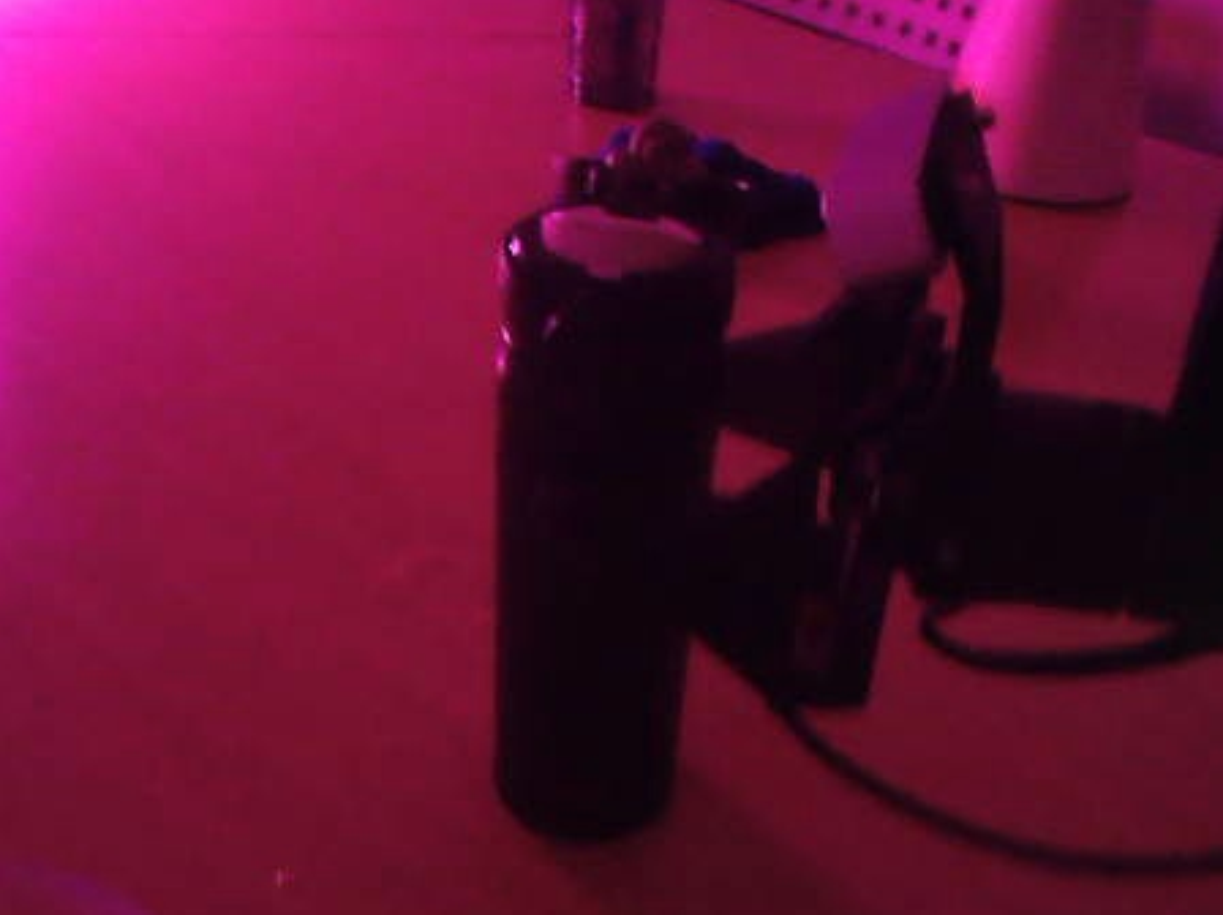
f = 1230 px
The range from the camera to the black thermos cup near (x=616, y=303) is 31 centimeters.
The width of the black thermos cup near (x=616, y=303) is 6 centimeters.
